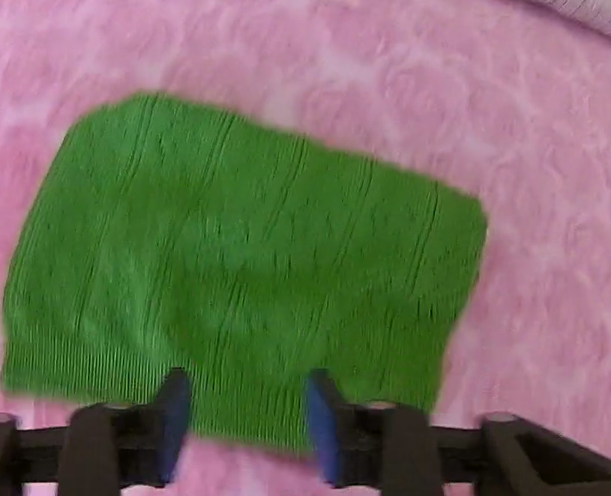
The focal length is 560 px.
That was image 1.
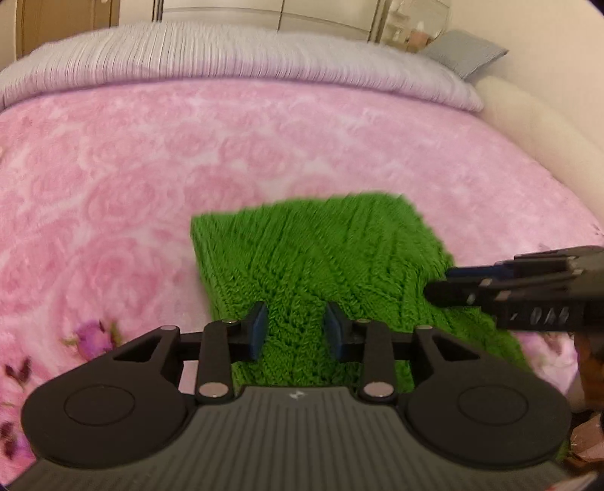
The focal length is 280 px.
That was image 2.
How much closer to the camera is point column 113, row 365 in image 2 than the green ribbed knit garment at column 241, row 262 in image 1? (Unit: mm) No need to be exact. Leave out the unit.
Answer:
431
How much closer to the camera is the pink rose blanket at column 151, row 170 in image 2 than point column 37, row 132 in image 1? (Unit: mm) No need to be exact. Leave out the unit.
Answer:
230
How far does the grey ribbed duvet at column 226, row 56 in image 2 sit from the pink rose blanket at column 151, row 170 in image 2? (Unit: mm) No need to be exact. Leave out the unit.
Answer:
493
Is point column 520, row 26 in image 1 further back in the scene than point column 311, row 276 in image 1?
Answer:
Yes
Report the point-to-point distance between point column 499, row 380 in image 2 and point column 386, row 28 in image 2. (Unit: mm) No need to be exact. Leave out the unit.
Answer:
2054
